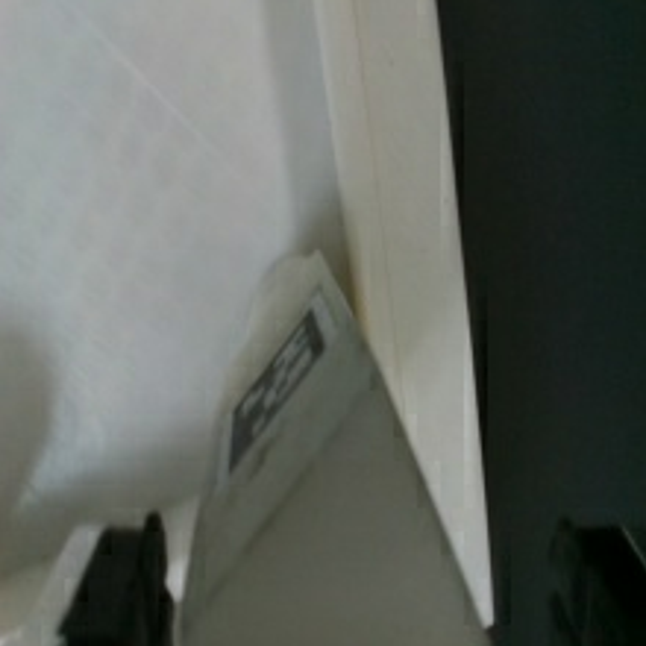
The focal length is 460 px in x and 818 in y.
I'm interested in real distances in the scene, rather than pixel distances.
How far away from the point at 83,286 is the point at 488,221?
0.127 meters

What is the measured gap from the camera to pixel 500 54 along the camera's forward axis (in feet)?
0.479

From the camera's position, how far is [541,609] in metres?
0.172

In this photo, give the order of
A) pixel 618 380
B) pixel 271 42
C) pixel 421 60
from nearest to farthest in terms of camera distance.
pixel 421 60 → pixel 271 42 → pixel 618 380

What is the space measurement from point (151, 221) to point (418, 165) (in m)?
0.079

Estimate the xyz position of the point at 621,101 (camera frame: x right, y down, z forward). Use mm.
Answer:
(99, -41, 152)

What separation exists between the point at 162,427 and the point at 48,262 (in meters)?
0.043

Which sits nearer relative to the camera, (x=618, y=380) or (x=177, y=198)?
(x=177, y=198)

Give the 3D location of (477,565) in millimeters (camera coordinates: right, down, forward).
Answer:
(45, 40, 136)

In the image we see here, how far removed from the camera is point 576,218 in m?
0.156

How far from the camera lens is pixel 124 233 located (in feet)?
0.458

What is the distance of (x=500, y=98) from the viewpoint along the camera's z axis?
0.484 feet

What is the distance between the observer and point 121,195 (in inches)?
5.44

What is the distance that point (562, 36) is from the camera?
14.8 centimetres

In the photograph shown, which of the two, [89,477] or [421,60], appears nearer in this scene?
[421,60]

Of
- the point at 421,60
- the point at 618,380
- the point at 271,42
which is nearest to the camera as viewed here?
the point at 421,60

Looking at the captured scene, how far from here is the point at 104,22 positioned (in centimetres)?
13.2

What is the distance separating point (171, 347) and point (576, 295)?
0.135 m

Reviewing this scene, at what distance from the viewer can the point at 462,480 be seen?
132 millimetres

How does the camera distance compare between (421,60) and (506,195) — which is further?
(506,195)

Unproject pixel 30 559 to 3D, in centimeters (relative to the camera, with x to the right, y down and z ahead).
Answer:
(-9.2, 4.2, 14.8)

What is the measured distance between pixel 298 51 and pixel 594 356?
0.118 m

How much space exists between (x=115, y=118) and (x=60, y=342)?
4.2 centimetres
